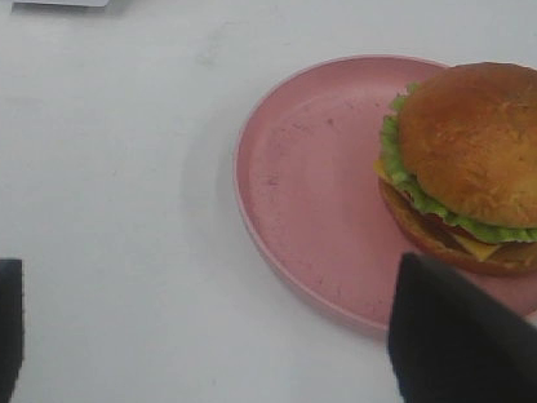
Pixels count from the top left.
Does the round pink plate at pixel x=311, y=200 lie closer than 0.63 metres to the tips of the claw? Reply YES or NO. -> YES.
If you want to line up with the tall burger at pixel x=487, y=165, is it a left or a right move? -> Right.
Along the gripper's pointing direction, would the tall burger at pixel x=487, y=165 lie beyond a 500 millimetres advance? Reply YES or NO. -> NO.
